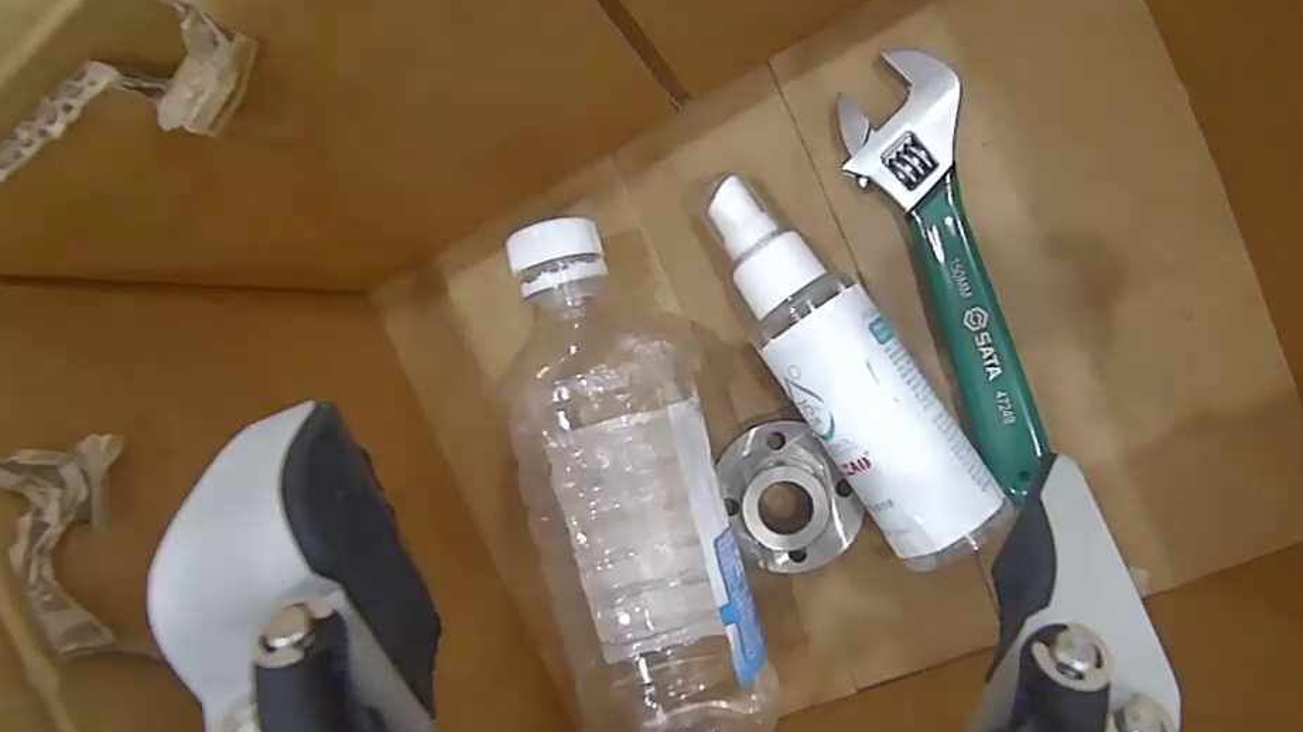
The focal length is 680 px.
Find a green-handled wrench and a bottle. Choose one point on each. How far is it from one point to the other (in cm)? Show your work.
Green-handled wrench: pixel (908, 157), depth ~ 21.3 cm
Bottle: pixel (826, 344), depth ~ 20.3 cm
Difference across the image ~ 6.7 cm
Depth difference = 21.3 - 20.3 = 1.0 cm
Total distance = sqrt(difference across the image**2 + depth difference**2) = sqrt(6.7**2 + 1.0**2) = 6.8 cm
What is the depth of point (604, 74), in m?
0.20
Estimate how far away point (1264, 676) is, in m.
0.17
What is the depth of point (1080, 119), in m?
0.21
